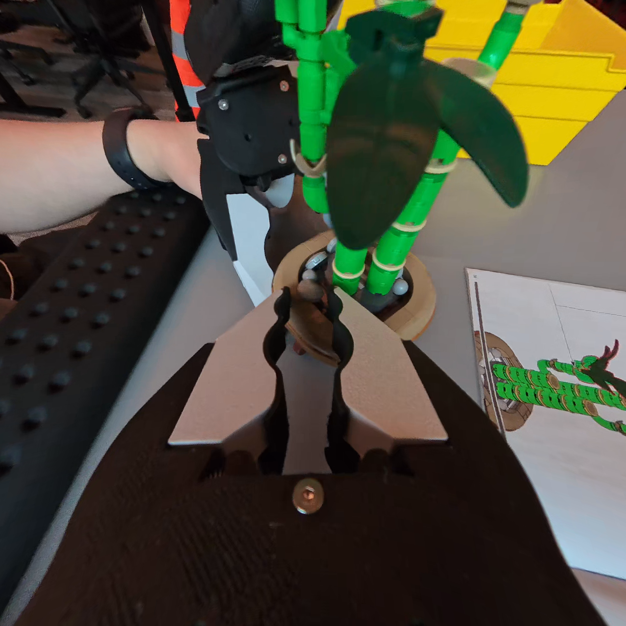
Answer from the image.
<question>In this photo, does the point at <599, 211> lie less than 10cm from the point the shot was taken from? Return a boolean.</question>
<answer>false</answer>
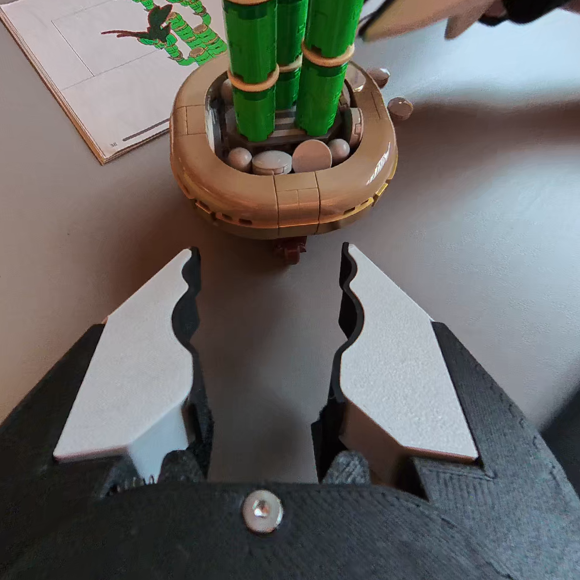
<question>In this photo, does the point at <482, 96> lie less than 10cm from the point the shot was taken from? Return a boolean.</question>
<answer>false</answer>
